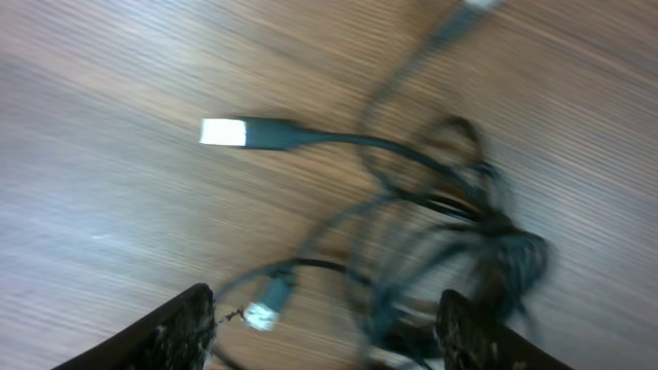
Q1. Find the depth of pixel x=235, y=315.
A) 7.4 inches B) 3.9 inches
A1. A)

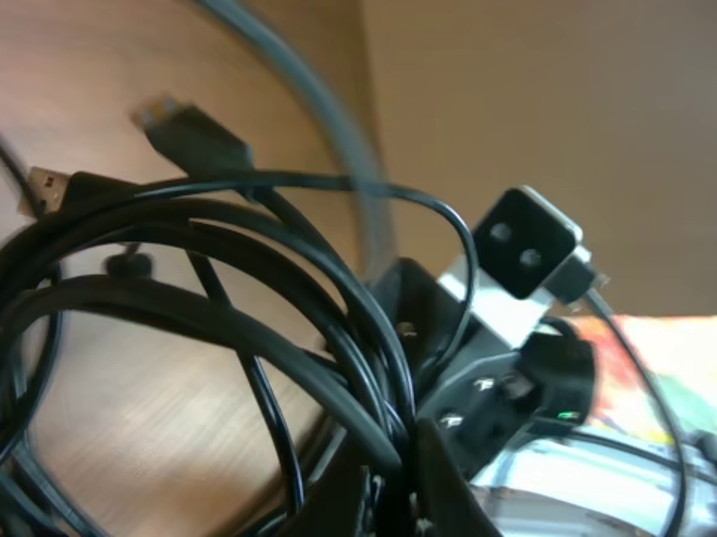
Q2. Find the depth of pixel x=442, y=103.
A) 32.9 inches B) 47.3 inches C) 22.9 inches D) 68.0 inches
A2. A)

